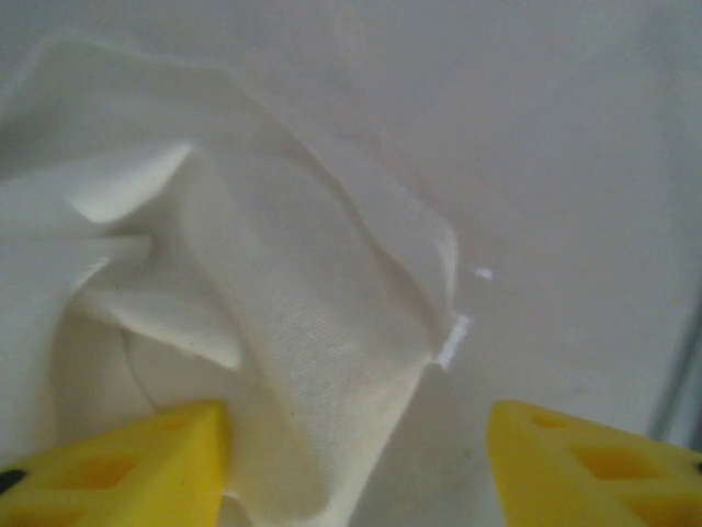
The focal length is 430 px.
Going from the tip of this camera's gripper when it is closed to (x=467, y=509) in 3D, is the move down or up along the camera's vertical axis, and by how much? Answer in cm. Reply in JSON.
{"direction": "down", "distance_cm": 2.7}

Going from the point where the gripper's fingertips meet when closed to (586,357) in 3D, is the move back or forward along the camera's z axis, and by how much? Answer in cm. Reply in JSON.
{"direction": "forward", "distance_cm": 2.3}

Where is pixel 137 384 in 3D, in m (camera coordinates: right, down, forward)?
(-0.043, 0.024, 0.086)

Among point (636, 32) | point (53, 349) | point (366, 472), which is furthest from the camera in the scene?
point (636, 32)

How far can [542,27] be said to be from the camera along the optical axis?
123mm

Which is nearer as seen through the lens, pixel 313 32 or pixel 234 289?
pixel 234 289

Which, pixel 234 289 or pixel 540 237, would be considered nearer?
pixel 234 289

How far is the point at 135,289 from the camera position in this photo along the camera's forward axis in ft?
0.27

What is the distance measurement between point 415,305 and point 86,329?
0.07 metres

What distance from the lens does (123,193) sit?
8.4 cm

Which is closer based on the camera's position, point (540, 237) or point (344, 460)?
point (344, 460)

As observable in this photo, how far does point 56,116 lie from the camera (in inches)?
3.78

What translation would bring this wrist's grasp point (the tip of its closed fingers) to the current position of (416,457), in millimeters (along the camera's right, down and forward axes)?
(14, 13, 12)

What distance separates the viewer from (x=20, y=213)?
80 mm

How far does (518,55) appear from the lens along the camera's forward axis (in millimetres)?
121

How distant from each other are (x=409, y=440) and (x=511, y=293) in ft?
0.15

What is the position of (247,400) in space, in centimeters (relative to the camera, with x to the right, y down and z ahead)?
(-2.2, 2.9, 9.0)

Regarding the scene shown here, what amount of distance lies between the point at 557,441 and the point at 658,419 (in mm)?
72

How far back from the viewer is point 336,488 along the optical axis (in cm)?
9.4

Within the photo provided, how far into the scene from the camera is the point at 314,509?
0.305 feet

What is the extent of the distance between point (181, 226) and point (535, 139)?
3.76 inches

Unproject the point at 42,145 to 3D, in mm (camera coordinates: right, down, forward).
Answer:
(-69, -26, 95)

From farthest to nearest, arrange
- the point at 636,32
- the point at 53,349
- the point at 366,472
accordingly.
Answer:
the point at 636,32 → the point at 366,472 → the point at 53,349

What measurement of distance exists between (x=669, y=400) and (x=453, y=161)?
91mm

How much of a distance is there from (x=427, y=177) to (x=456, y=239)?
18mm

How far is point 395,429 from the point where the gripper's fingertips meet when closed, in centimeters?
1.5

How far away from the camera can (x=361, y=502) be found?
102 millimetres
